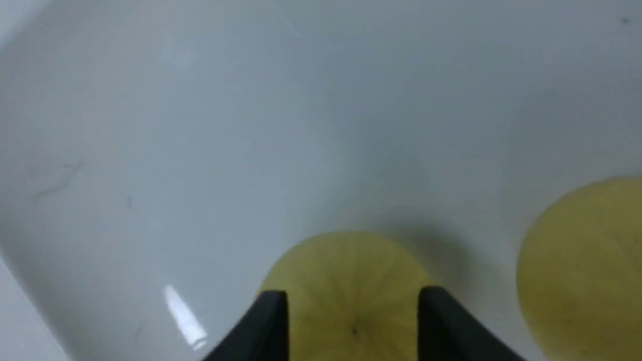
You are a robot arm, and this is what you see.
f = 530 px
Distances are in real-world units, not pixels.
### What is the direct line distance between the spot at pixel (x=572, y=184) and the spot at pixel (x=97, y=341)?
about 16.5 cm

### How far away does the spot at pixel (x=97, y=341) sit from the point where this was shot?
about 18.7 cm

### Who is nearer to the camera, the spot at pixel (x=223, y=275) or the spot at pixel (x=226, y=356)?
the spot at pixel (x=226, y=356)

### For this image, determine the depth of the spot at pixel (x=387, y=328).
about 12.8 cm

